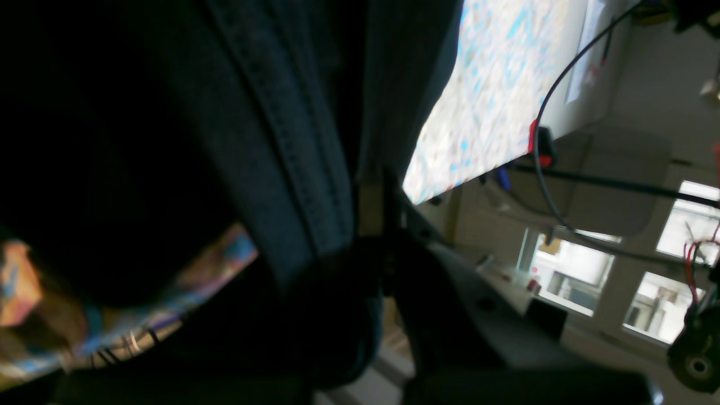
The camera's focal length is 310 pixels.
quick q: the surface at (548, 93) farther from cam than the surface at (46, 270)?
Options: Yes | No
Yes
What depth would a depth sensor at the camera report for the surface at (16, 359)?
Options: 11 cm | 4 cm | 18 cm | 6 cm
11 cm
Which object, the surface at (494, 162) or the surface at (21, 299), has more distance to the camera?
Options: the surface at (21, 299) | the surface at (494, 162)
the surface at (494, 162)
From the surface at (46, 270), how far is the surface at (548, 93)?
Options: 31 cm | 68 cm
68 cm
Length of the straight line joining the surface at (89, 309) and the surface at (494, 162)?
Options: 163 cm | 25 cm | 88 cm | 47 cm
47 cm
